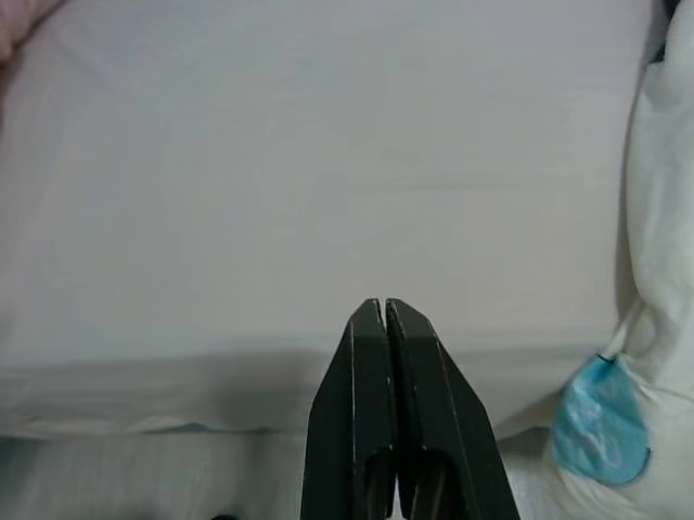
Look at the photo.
Question: Which one is deeper in the image, the spot at x=406, y=389 or the spot at x=349, y=263? Answer in a sentence.
Answer: The spot at x=349, y=263 lies farther out.

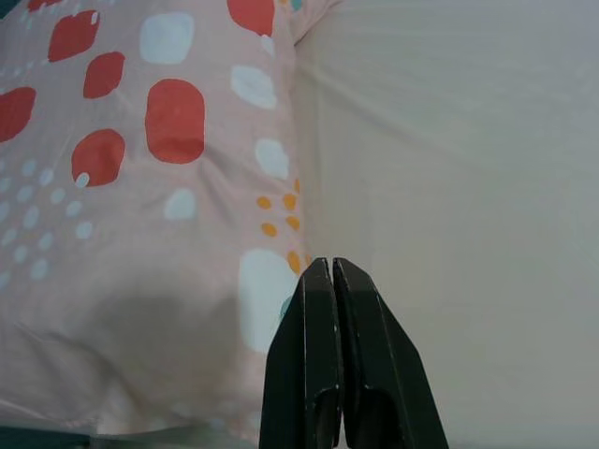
Question: Which one is deeper in the image, the spot at x=160, y=47 or the spot at x=418, y=399? Answer in a sentence.
Answer: The spot at x=160, y=47 lies farther out.

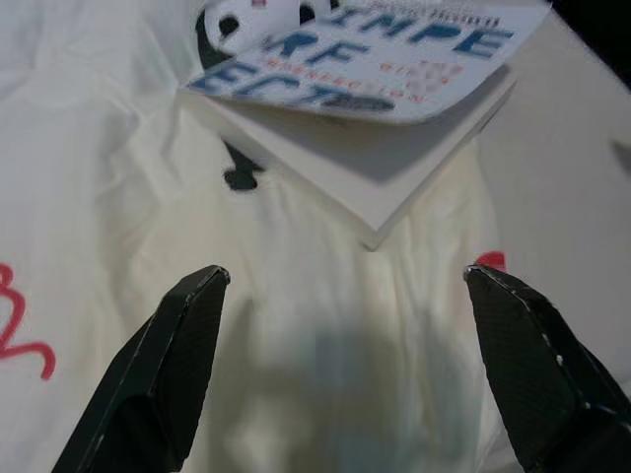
Question: Which one is deeper in the image, the spot at x=399, y=116 or the spot at x=358, y=153? Answer in a sentence.
Answer: The spot at x=358, y=153 lies farther out.

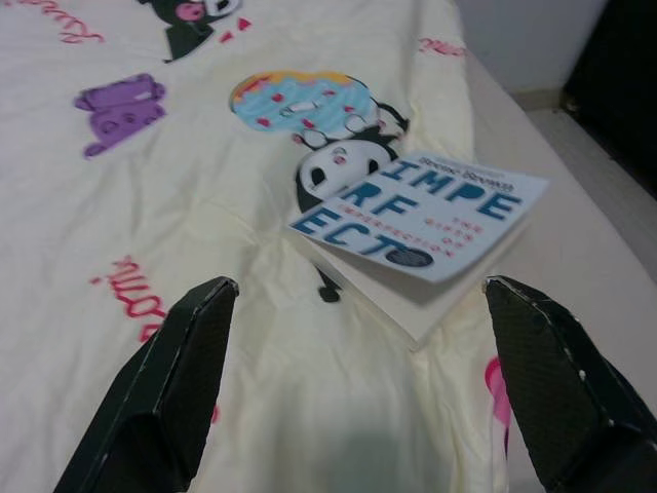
Question: Which one is deeper in the image, the spot at x=6, y=426 or the spot at x=211, y=331? Answer in a sentence.
Answer: The spot at x=6, y=426 lies farther out.

